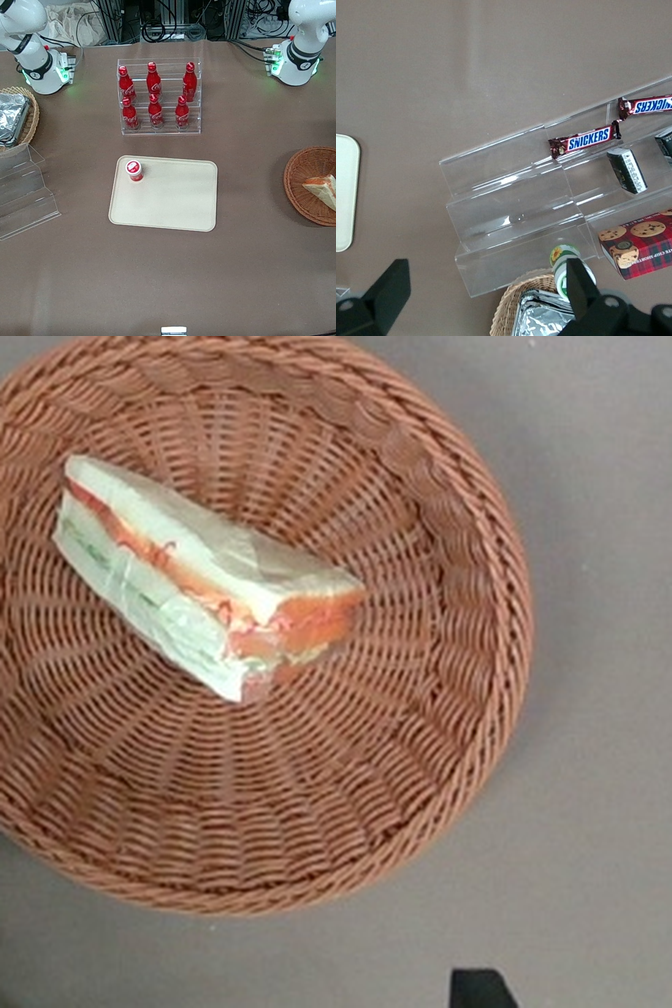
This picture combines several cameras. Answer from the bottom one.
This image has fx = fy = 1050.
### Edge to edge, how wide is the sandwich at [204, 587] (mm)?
Around 68 millimetres.

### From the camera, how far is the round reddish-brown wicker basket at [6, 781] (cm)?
Around 50.7 centimetres.

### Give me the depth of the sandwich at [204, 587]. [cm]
Around 45.0 centimetres.

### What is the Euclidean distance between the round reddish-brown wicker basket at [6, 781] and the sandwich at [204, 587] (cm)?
Around 15.0 centimetres.

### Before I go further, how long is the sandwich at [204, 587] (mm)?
Around 140 millimetres.

